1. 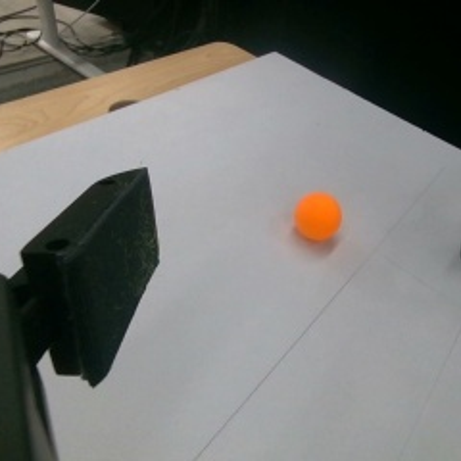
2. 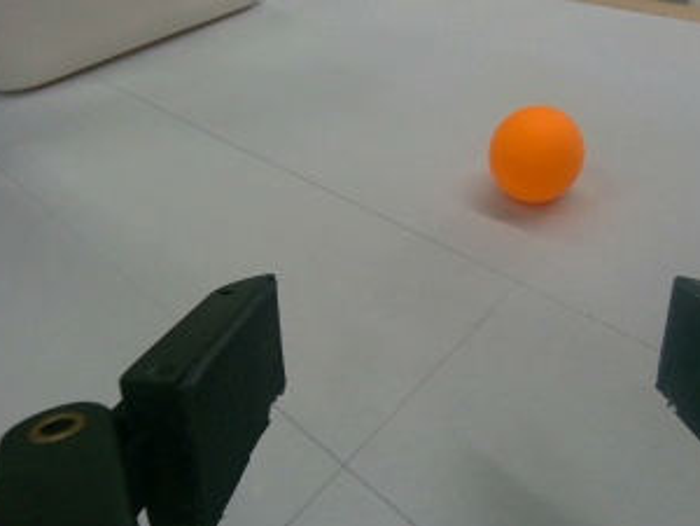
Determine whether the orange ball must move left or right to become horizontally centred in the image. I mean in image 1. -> Left
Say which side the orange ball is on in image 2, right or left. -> Right
